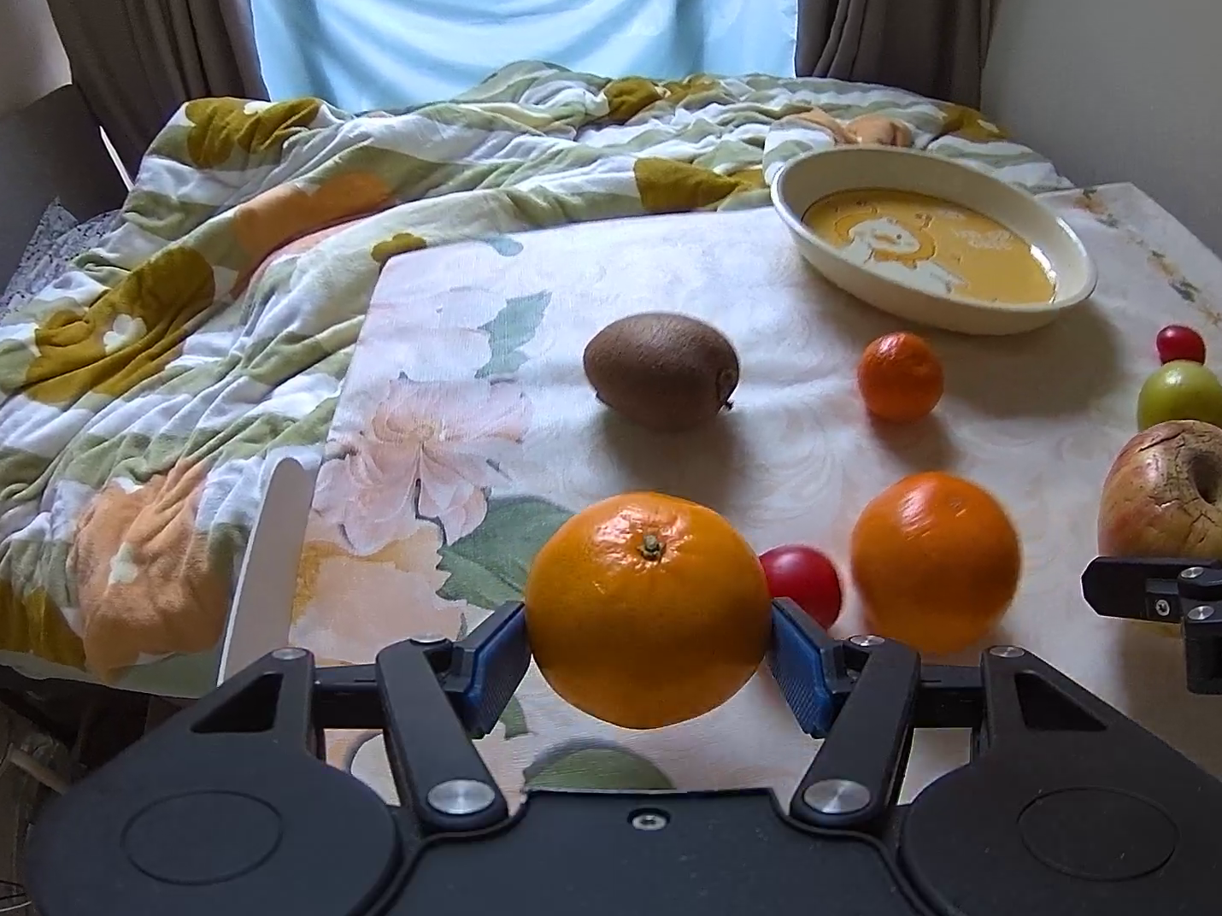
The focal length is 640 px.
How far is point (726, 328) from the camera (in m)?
0.300
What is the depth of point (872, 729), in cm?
7.4
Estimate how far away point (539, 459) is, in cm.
25.0
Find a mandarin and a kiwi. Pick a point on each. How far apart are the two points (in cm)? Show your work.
Mandarin: at (900, 375), depth: about 23.7 cm
Kiwi: at (660, 371), depth: about 23.0 cm
Offset across the image: about 9.5 cm
Depth offset = 23.7 - 23.0 = 0.7 cm
Total distance = sqrt(offset across the image^2 + depth offset^2) = sqrt(9.5^2 + 0.7^2) = 9.5 cm
